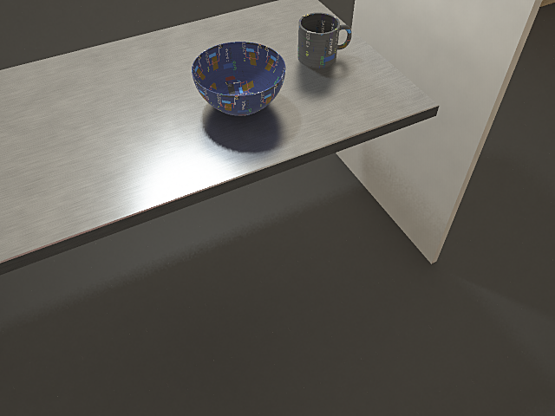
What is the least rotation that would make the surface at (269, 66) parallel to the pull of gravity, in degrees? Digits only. 24
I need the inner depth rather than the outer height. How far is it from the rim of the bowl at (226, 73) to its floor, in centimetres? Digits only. 8.3
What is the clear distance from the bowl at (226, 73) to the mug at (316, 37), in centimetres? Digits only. 10.0
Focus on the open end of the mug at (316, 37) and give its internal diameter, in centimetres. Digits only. 7.9
